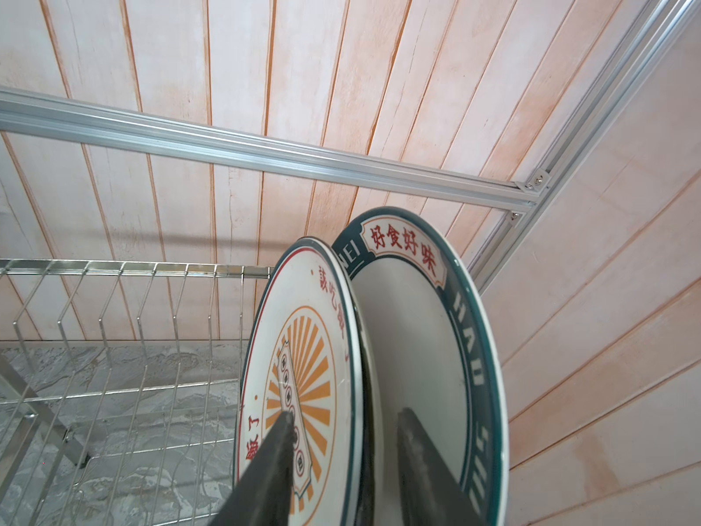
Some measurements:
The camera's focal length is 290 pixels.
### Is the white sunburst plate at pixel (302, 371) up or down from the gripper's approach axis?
down

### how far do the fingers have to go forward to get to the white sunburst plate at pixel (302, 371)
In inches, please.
approx. 2.9 inches

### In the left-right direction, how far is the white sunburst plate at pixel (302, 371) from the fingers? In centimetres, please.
left 2.5 centimetres

